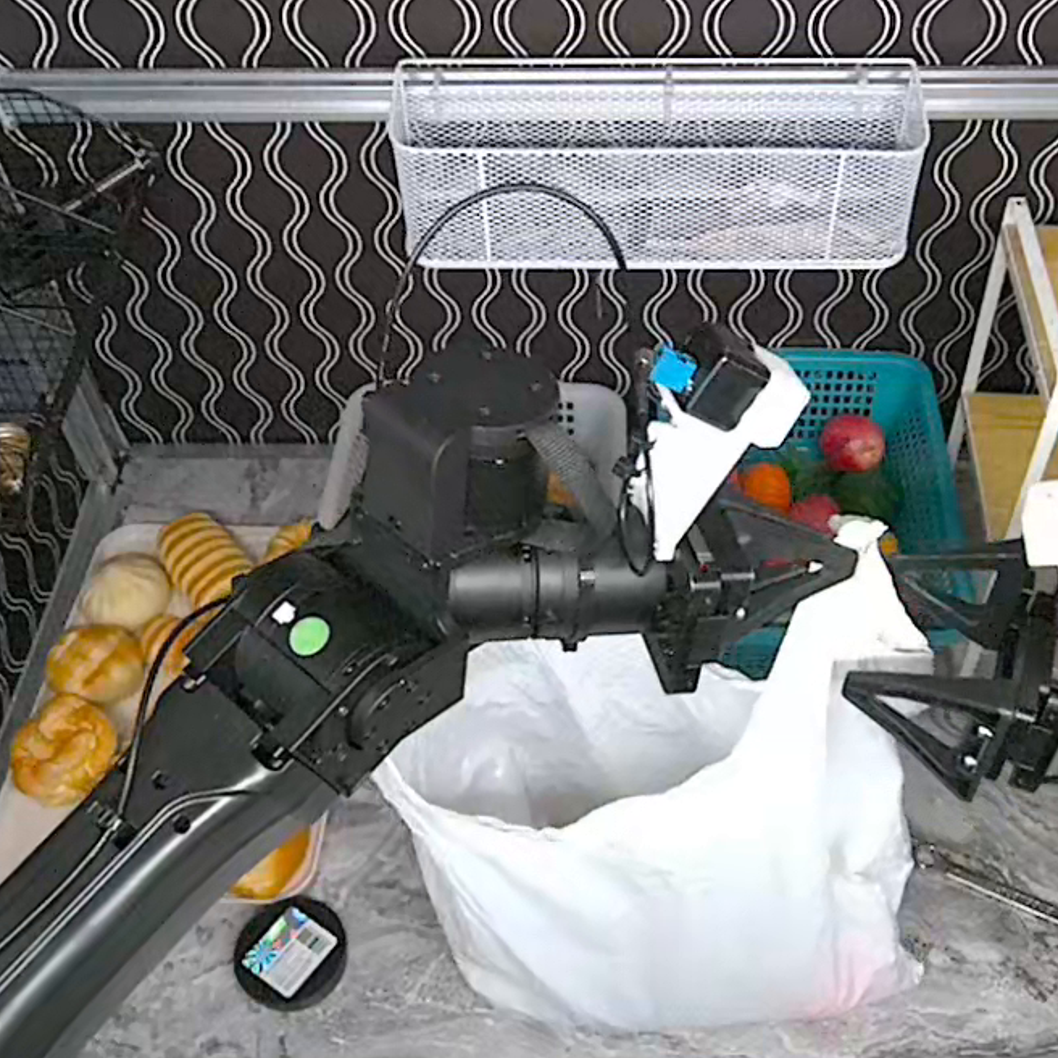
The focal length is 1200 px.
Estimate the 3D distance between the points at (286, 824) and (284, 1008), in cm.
48.8
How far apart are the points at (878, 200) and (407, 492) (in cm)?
58.1
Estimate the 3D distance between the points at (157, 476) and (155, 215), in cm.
28.1
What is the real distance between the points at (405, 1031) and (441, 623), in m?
0.519
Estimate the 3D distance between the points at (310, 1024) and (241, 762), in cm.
52.0
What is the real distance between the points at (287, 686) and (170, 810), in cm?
5.8
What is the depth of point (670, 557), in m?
0.505
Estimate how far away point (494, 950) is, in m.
0.775
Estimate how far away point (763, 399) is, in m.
0.479
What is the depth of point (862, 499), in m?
1.134
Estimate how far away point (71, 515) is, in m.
1.230
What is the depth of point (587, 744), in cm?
83.9
